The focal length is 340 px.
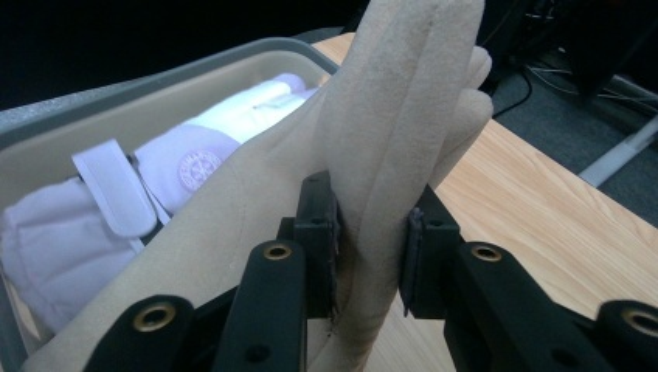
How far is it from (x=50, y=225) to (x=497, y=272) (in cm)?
22.7

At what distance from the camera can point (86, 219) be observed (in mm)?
195

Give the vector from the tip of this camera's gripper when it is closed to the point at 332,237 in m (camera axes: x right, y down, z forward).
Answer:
(-0.008, 0.004, -0.031)

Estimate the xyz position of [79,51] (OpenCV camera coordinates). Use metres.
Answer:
(-0.773, -0.422, 1.042)

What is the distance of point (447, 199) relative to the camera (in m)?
0.324

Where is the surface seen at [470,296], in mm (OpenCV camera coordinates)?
(27, 21, 63)

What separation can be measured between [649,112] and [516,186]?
1.712m

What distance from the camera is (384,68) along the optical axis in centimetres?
8.1

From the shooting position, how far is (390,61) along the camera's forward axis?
0.262 ft

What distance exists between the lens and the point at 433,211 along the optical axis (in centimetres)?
8.3

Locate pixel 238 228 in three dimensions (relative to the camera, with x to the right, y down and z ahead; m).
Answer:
(-0.029, 0.014, 0.110)

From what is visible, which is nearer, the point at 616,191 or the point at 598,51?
the point at 616,191

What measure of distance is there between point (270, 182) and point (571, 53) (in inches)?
72.96

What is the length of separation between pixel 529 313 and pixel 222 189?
0.321 feet

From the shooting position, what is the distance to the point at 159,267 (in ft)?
0.340

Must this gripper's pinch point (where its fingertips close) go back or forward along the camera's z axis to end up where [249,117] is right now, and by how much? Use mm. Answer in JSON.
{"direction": "forward", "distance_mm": 138}

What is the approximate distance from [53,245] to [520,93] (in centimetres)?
178.3

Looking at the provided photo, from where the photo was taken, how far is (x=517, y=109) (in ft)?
4.805

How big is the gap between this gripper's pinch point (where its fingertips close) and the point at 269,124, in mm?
157

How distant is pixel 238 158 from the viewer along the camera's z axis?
130 mm

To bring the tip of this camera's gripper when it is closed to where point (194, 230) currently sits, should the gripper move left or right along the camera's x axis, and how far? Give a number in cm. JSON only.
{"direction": "left", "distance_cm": 5.3}

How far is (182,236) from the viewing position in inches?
4.30

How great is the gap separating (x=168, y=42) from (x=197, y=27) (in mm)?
115

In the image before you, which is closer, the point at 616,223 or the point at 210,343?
the point at 210,343

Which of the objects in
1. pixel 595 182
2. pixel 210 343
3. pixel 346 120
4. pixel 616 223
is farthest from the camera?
pixel 595 182

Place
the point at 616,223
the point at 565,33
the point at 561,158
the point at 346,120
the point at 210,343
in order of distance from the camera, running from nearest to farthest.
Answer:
the point at 210,343 → the point at 346,120 → the point at 616,223 → the point at 561,158 → the point at 565,33
